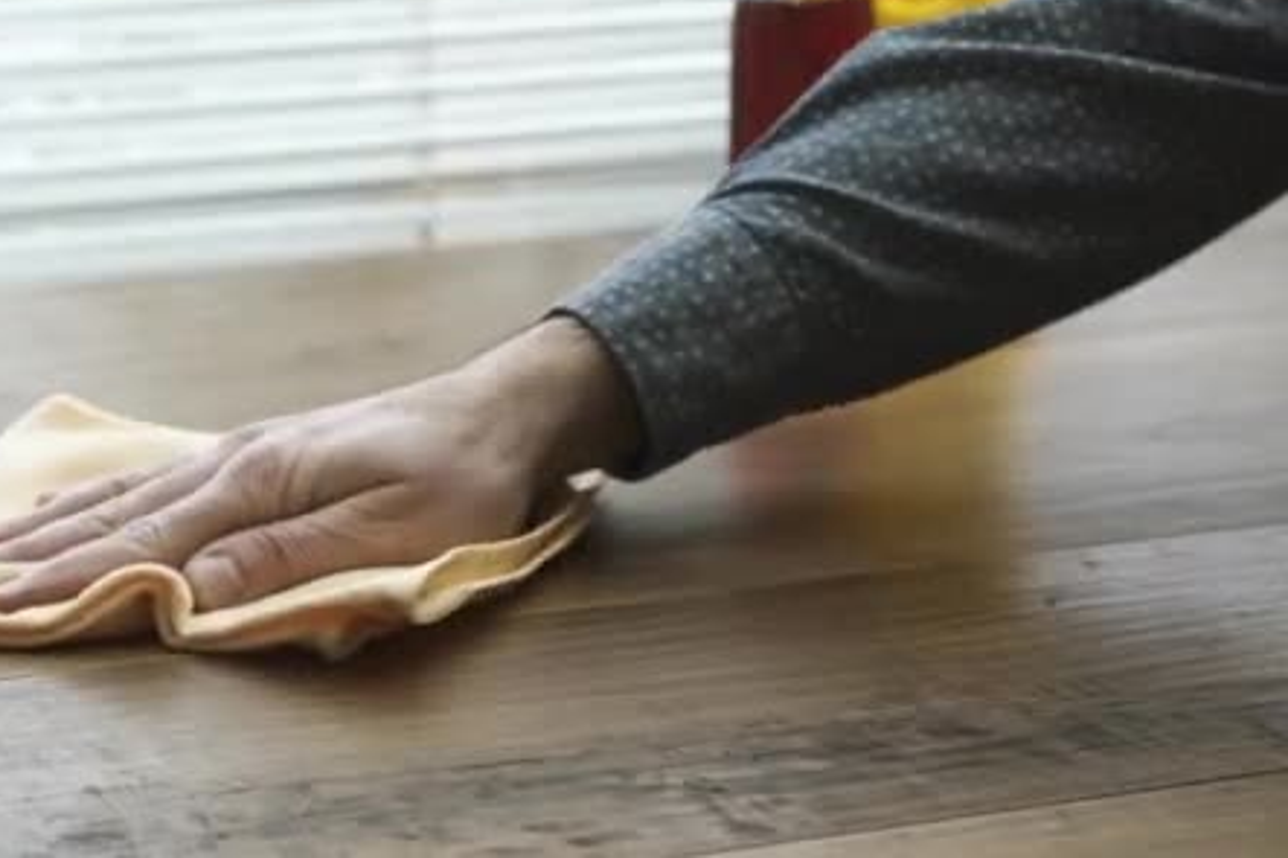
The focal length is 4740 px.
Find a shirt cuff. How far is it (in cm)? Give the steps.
Pixel: (696, 335)
Endpoints: (693, 210), (699, 449)
Apparent size = sqrt((699 - 693)^2 + (449 - 210)^2) = 239 px
Real size ≈ 8.2 cm
Depth = focal length * real size / apparent size = 4740 * 8.2 / 239 = 162.6 cm
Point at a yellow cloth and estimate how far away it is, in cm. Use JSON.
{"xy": [152, 588], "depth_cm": 155.4}
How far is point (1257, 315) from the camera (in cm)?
195.6
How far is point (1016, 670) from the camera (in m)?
1.520
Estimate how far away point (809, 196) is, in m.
1.645
